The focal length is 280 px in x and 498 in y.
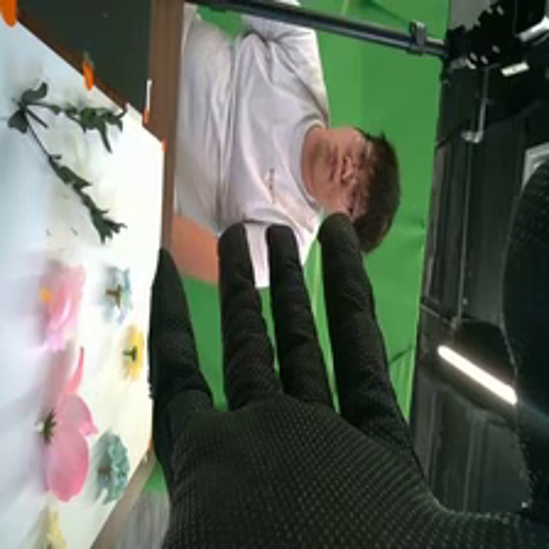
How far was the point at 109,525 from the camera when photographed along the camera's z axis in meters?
0.34

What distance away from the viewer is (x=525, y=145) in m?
2.25

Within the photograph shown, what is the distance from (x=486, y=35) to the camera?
1.672 ft

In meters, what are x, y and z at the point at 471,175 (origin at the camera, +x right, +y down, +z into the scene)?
(1.939, -0.547, 2.735)

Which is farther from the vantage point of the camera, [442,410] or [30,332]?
[442,410]

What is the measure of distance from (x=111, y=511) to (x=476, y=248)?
312.7 centimetres

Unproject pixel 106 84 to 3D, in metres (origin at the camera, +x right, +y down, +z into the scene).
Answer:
(-0.185, -0.115, 0.298)

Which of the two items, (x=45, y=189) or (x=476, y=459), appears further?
(x=476, y=459)

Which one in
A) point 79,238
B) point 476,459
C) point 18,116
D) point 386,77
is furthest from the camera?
point 476,459

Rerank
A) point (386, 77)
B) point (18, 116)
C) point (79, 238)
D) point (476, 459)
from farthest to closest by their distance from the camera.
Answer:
point (476, 459)
point (386, 77)
point (79, 238)
point (18, 116)

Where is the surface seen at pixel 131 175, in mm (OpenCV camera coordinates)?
(-190, -72, 359)

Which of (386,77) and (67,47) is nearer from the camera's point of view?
(67,47)

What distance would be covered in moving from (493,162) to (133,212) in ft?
10.15

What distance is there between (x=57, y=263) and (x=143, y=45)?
0.22m

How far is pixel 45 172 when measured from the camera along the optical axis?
22.5 centimetres

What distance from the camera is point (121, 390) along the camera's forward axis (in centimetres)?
35.9

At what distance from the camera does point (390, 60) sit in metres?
1.46

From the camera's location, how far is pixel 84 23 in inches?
10.23

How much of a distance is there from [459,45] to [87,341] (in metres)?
0.69

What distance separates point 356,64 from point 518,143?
183.1cm

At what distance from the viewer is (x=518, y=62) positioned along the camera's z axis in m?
0.48

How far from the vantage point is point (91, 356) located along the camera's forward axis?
29.6 cm

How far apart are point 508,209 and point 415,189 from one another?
1419 mm
